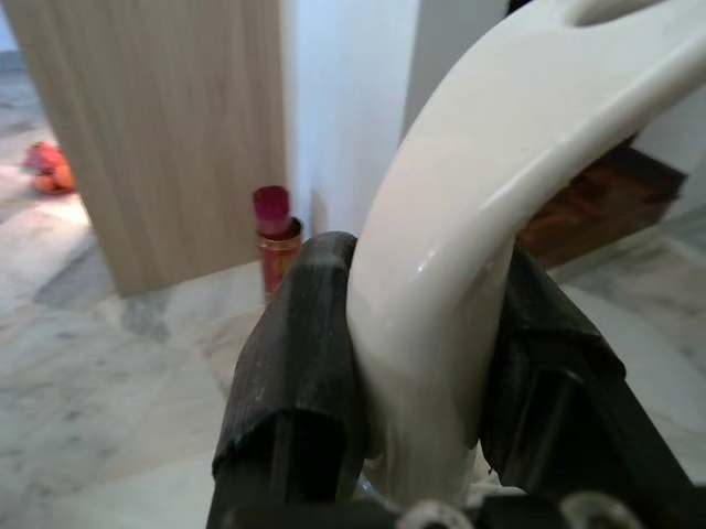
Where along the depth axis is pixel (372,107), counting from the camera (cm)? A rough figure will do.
Somewhere near 73 cm.
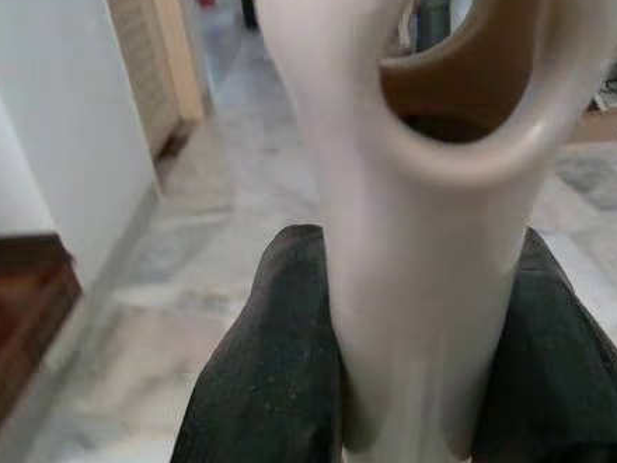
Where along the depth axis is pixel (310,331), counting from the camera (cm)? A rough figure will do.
Somewhere near 7 cm.
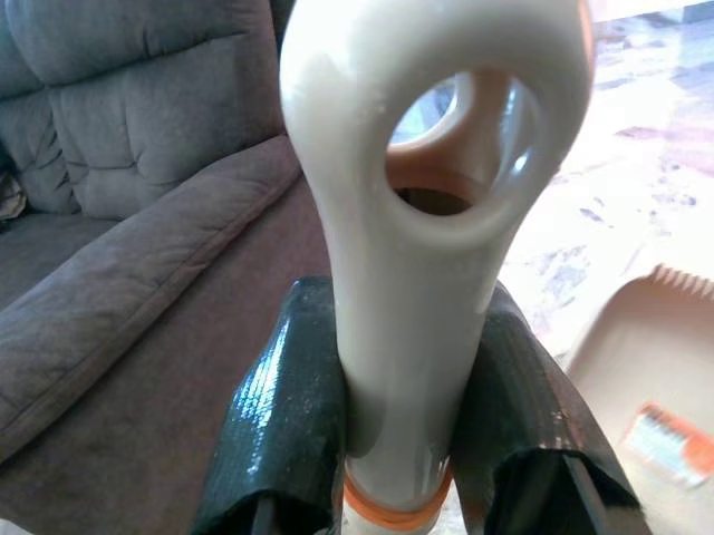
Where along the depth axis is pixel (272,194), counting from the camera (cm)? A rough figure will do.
Somewhere near 82 cm.
